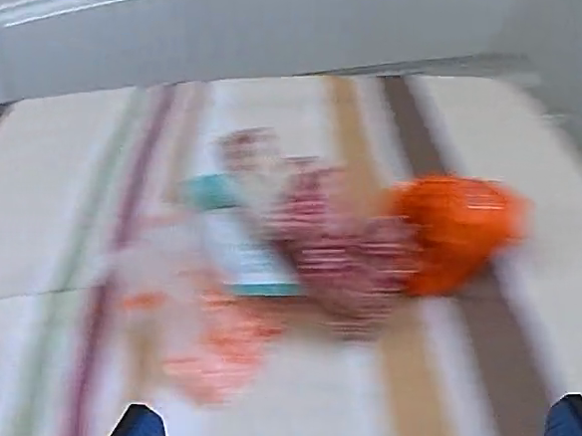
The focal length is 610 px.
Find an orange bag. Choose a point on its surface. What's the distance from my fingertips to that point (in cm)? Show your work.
Where the fingertips would meet: at (353, 415), depth ≈ 13.1 cm
Orange bag: at (457, 218), depth ≈ 22.3 cm
Forward = object depth - fingertip depth = 22.3 - 13.1 = 9.2 cm
Right of the fingertips ≈ 3.8 cm
Down from the fingertips ≈ -4.9 cm
Total distance = sqrt(forward^2 + right^2 + down^2) = sqrt(9.2^2 + 3.8^2 + (-4.9)^2) = 11.1 cm
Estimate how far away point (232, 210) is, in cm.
25.7
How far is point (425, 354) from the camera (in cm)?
21.5
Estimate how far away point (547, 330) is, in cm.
22.4
